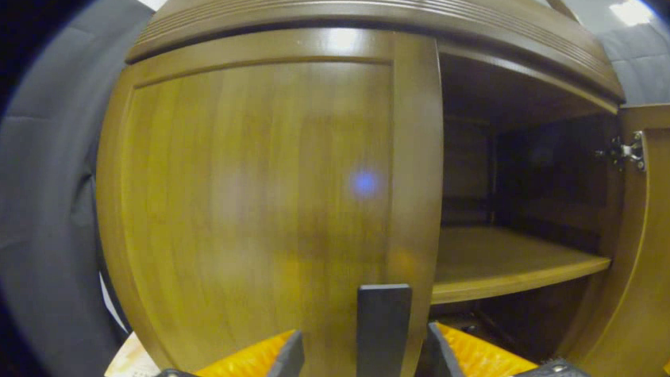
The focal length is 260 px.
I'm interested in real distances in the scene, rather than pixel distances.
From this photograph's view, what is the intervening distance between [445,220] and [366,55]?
478 mm

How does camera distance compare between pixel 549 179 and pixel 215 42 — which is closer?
pixel 215 42

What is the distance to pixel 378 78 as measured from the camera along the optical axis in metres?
0.163

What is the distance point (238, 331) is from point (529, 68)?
0.384 meters

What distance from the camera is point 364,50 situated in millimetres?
161

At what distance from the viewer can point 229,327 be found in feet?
0.550

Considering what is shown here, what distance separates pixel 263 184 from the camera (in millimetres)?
164

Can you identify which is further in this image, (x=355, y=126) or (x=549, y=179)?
(x=549, y=179)

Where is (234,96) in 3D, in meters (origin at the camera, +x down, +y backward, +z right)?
(-0.075, -0.161, -0.072)

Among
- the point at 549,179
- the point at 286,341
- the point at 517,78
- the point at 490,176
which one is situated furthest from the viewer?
the point at 490,176

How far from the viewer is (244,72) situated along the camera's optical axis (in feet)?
0.524

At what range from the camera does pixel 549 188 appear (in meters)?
0.332

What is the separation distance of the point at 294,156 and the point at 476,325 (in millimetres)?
645

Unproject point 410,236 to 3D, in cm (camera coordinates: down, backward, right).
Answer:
(3.8, -16.8, 5.3)

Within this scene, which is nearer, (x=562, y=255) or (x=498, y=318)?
(x=562, y=255)

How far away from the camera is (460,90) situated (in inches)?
10.99

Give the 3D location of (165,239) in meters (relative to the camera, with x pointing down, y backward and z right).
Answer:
(0.041, -0.163, -0.134)

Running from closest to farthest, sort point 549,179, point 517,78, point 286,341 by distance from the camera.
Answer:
point 286,341 → point 517,78 → point 549,179

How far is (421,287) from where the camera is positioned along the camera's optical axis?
0.170 meters

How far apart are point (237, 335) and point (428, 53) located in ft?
0.986

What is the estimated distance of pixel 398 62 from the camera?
0.162 metres

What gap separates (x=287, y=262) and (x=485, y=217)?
543 mm
